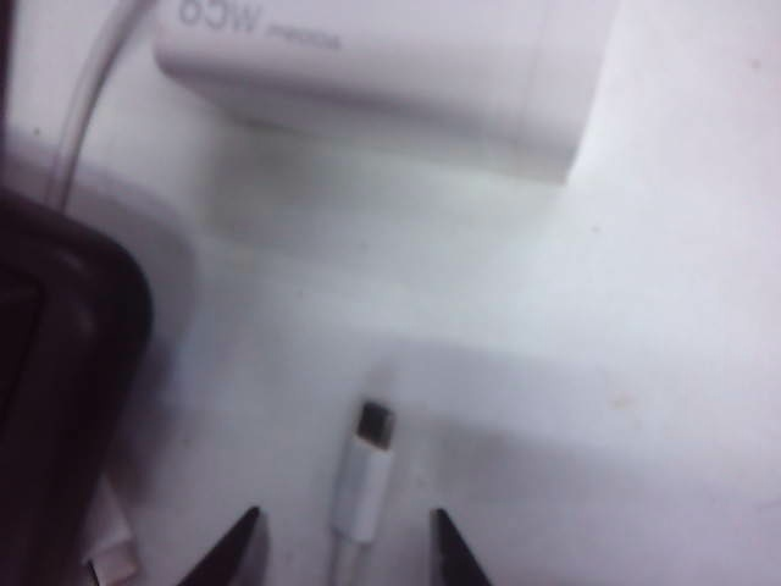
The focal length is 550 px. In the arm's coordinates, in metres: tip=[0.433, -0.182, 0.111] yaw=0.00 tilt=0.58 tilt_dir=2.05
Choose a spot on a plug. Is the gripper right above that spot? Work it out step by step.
Plug: pixel (392, 73)
Where the gripper would land: (376, 486)
Error right in the image: about 0.010 m
Error up in the image: about 0.070 m
Image right, in the arm's axes = (cos(yaw), sin(yaw)) = (cos(0.00), sin(0.00)) = (1.000, 0.000)
Image up, in the arm's axes = (-sin(yaw), cos(yaw)) = (0.000, 1.000)
Move = error right * image right + error up * image up = 0.010 * (1.000, 0.000) + 0.070 * (0.000, 1.000) = (0.010, 0.070) m
Goal = tip + move = (0.433, -0.182) + (0.010, 0.070) = (0.443, -0.112) m
Length of the move = sqrt(0.010^2 + 0.070^2) = 0.071 m
Lined up (within 0.02 m)? 0.071 >= 0.02, so no
